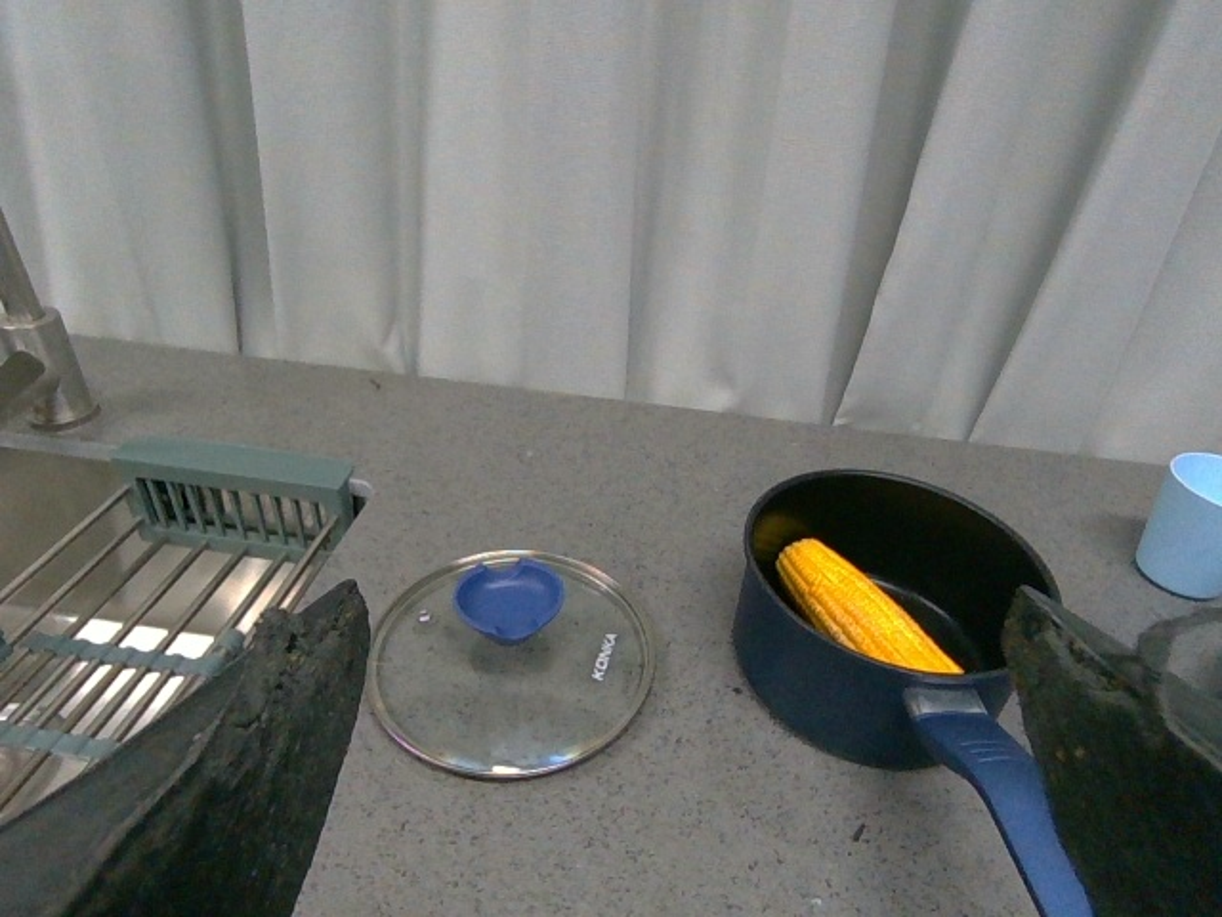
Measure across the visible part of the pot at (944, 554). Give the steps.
Real size ~ 15.0 cm
Edges: (879, 767), (1036, 553)
Size in the image = sqrt((1036 - 879)**2 + (767 - 553)**2) = 265 px
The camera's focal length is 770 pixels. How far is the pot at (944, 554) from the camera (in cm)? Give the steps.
Depth = focal length * real size / size in the image = 770 * 15.0 / 265 = 43.6 cm
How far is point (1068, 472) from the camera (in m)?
0.670
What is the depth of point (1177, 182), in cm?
55.0
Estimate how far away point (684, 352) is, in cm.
70.4
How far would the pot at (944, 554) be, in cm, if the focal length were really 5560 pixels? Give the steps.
Depth = focal length * real size / size in the image = 5560 * 15.0 / 265 = 314.7 cm
